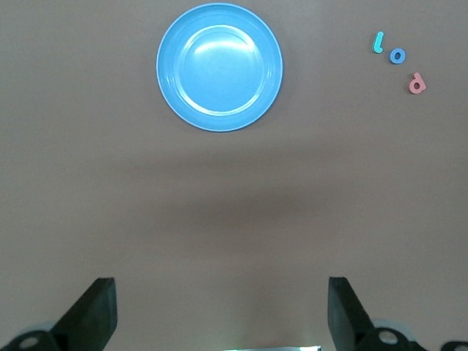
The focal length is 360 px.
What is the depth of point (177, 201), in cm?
63.4
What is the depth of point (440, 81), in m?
0.602
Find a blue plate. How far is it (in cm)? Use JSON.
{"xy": [219, 58], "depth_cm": 58.0}
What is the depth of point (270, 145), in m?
0.617
